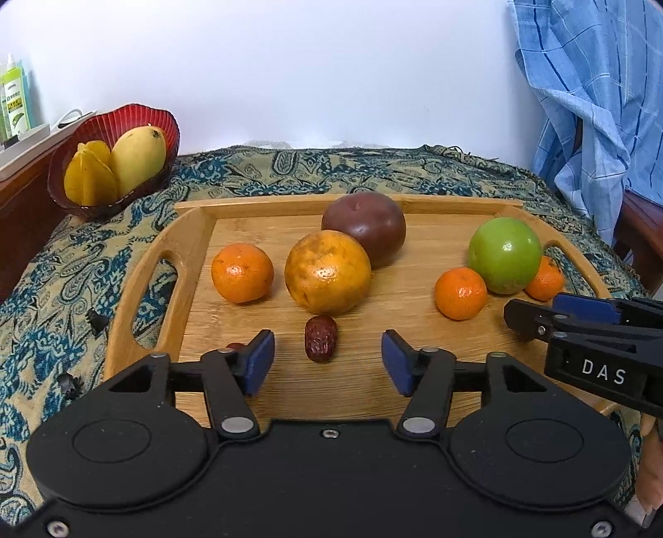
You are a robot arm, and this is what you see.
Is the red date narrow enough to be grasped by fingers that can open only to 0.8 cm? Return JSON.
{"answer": false}
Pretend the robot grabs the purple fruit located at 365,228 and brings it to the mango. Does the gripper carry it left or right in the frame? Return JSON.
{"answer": "left"}
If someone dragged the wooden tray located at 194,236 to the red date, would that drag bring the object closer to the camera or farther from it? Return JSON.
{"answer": "closer"}
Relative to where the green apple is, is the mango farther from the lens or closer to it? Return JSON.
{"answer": "farther"}
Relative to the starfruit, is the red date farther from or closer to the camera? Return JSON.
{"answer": "closer"}
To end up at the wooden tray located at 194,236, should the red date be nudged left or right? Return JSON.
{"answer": "left"}
